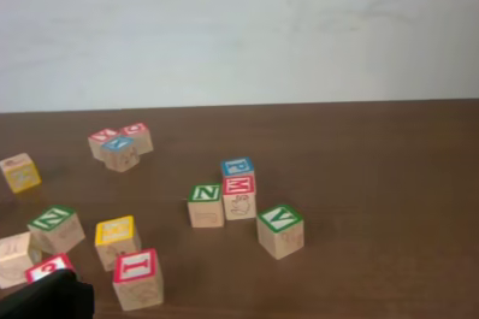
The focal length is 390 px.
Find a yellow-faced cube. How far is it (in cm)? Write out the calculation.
Location: (17, 167)
Edges: (13, 156), (26, 187)
Size in pixels = sqrt((26 - 13)**2 + (187 - 156)**2) = 34 px
True size ~ 3.9 cm
Distance from the camera = focal length * true size / size in pixels = 390 * 3.9 / 34 = 44.7 cm
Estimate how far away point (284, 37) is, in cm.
57.6
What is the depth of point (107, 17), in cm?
57.3
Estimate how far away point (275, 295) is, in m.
0.302
